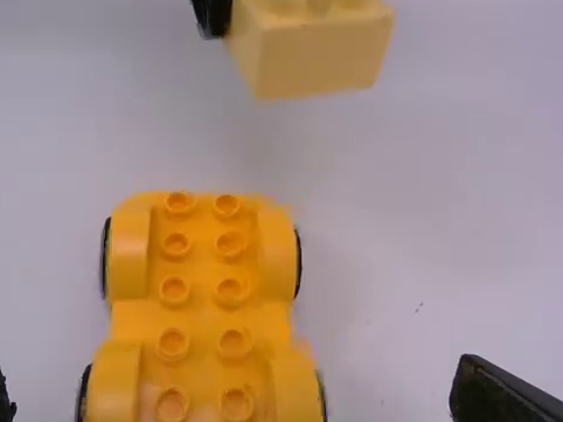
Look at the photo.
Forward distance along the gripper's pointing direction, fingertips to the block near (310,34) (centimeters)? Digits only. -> 3.7
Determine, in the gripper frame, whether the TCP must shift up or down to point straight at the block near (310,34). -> up
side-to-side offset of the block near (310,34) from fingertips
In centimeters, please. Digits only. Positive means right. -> +1.7
